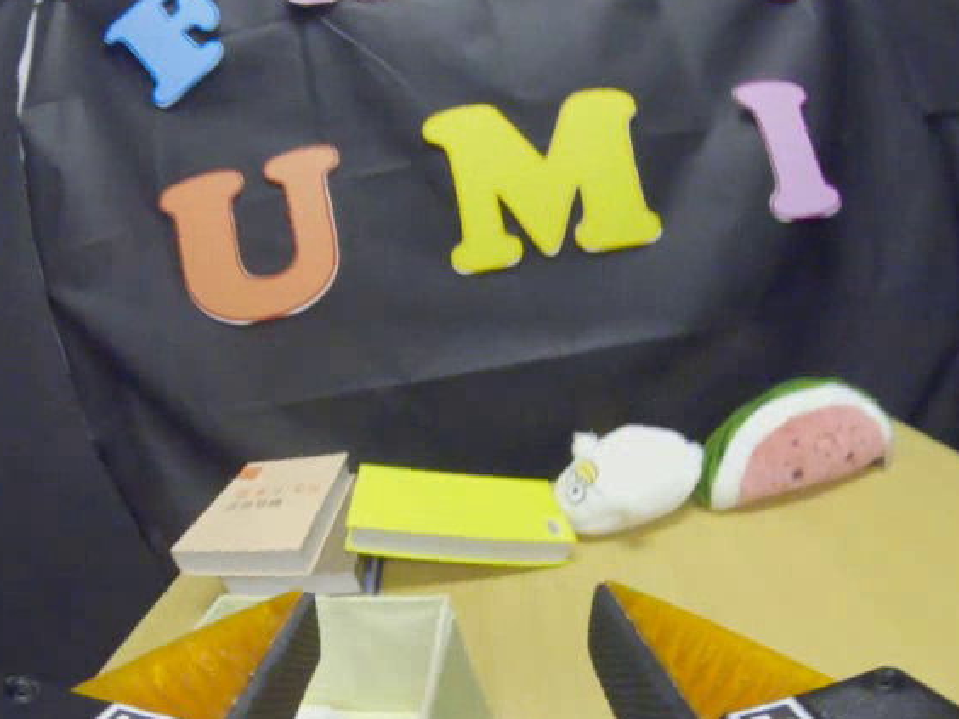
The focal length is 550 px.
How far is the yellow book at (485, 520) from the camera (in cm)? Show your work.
Real size ≈ 26.2 cm
Opposite edges: (349, 509), (570, 527)
Size in the image = √((570 − 349)² + (527 − 509)²) = 222 px
Depth = focal length × real size ÷ size in the image = 550 × 26.2 ÷ 222 = 64.9 cm
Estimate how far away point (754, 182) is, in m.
0.80
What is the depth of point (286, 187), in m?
0.84
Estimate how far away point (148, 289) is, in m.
0.88
